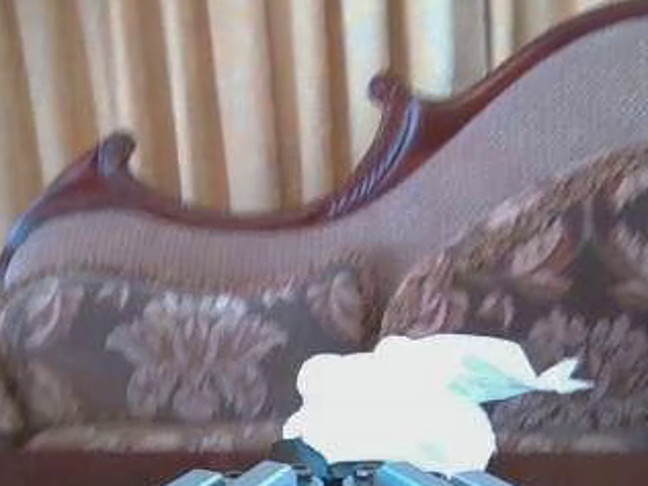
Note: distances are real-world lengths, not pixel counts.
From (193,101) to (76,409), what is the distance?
3.331 ft

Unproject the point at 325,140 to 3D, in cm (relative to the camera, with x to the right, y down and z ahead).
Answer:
(0.0, -27.1, 214.4)

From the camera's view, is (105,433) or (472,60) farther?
(472,60)

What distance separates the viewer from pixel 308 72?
2.102m

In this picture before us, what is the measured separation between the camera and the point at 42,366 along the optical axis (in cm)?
141.2

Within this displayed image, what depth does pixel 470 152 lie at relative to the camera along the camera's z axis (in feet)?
5.118

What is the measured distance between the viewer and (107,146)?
5.417ft

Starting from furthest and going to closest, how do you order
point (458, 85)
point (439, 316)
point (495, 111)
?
1. point (458, 85)
2. point (495, 111)
3. point (439, 316)

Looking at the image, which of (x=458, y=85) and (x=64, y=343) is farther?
(x=458, y=85)

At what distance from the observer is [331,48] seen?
6.833 feet

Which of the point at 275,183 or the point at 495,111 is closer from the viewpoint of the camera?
the point at 495,111

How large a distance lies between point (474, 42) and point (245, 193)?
71.1cm

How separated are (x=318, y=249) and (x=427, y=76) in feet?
2.207

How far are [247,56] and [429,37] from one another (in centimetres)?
46.7

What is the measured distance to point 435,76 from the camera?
2.025m

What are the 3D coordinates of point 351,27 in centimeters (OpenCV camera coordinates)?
(6.7, -54.2, 204.5)

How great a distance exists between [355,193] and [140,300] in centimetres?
47.9

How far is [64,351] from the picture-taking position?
1.408 meters

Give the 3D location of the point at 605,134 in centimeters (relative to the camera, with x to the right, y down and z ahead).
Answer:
(50.5, -19.5, 147.4)

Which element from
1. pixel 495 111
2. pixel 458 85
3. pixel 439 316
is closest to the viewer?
pixel 439 316

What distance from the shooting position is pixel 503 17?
6.674ft

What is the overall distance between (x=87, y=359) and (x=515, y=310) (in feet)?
2.441

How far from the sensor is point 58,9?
2130 mm
